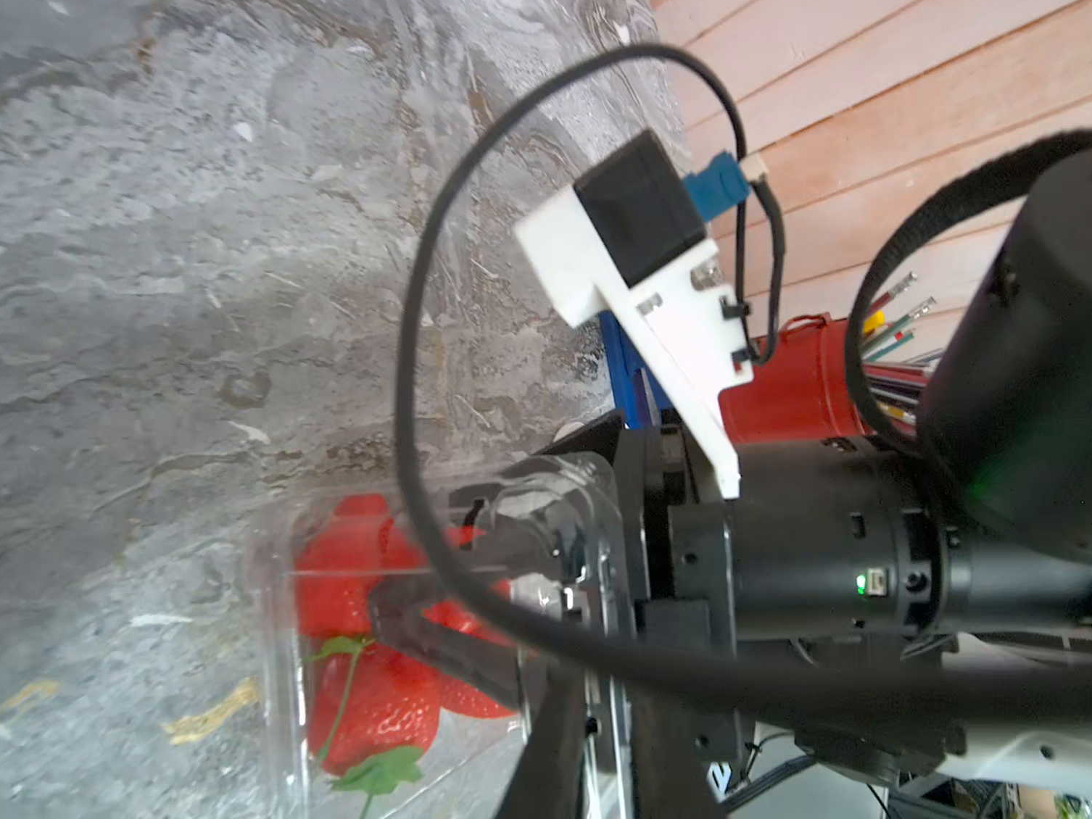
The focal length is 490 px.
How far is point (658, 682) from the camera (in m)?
0.083
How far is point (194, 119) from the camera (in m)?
0.159
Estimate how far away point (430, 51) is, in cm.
23.5
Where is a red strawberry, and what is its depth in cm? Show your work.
Location: (396, 693)
Edge pixels: (358, 658), (384, 751)
Span in pixels = √((384 − 358)² + (751 − 658)²) = 97 px
Actual span ≈ 2.9 cm
Distance from the camera = focal length × actual span ÷ span in pixels = 490 × 2.9 ÷ 97 = 14.6 cm
